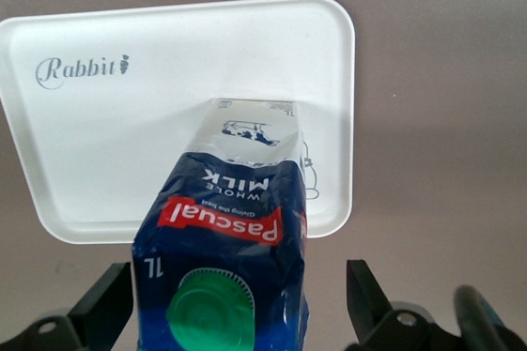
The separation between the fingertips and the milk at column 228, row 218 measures 0.032 metres.
